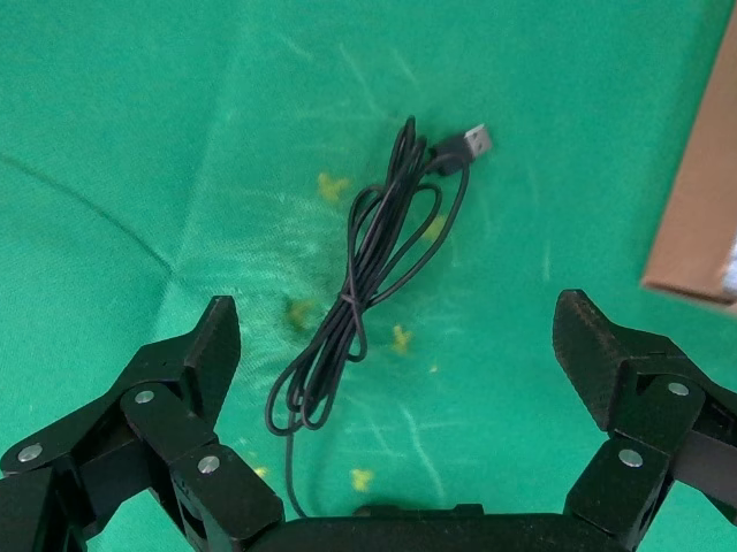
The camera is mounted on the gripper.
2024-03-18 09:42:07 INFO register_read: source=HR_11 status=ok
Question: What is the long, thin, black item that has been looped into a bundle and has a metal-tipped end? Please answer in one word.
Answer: Cable

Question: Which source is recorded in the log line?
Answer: HR_11

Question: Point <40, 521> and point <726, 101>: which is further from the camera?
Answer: point <726, 101>

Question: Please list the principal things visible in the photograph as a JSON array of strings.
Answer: ["black USB cable", "green cloth", "black gripper", "brown cardboard edge"]

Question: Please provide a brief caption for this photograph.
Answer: Bundled black USB cable on green fabric

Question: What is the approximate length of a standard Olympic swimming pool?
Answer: A standard Olympic swimming pool is 50 metres long.

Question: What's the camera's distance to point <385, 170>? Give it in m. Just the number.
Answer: 0.220

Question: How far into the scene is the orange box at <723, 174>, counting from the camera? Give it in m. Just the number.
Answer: 0.256

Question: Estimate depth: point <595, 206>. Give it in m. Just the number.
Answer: 0.258

